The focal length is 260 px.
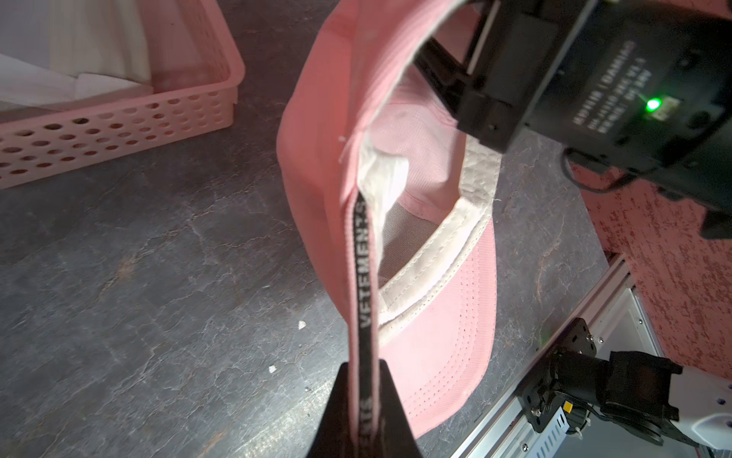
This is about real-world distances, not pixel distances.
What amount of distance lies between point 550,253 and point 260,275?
494 millimetres

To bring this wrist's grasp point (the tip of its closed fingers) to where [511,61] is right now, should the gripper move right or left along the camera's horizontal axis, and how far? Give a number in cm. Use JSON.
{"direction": "right", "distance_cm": 5.8}

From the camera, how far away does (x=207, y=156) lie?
0.889ft

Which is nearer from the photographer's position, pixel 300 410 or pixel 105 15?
pixel 105 15

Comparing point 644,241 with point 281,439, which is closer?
point 281,439

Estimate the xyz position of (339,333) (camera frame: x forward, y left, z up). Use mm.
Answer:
(301, 28, -116)

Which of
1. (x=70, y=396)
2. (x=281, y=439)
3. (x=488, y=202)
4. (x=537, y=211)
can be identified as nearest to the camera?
(x=488, y=202)

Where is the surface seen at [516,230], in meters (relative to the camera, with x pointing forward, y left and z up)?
(0.444, -0.265, -0.005)

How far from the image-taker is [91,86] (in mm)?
197

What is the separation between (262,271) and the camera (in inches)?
10.89

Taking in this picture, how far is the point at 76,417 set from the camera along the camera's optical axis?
0.21 metres

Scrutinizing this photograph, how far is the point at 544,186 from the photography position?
1.616 feet

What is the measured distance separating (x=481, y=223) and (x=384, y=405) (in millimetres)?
143

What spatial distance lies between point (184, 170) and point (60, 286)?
0.13 m

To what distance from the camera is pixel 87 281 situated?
221 millimetres

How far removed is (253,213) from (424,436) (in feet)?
1.08

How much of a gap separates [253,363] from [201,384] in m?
0.05

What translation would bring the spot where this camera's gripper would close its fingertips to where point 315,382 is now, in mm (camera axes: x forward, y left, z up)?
(188, 53, -109)

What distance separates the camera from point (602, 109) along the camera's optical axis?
0.341ft

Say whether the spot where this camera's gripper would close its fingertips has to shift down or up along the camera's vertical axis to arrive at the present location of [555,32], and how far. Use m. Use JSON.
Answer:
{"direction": "up", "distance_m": 0.114}

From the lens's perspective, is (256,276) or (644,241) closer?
(256,276)

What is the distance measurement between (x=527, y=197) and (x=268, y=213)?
0.44 meters

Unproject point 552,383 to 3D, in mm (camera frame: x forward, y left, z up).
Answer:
(405, -298, -229)

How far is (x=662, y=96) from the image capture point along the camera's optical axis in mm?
95

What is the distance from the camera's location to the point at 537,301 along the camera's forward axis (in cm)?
44.1

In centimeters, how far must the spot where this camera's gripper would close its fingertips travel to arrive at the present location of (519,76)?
12.3

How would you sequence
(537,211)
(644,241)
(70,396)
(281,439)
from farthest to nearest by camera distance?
(644,241) > (537,211) > (281,439) > (70,396)
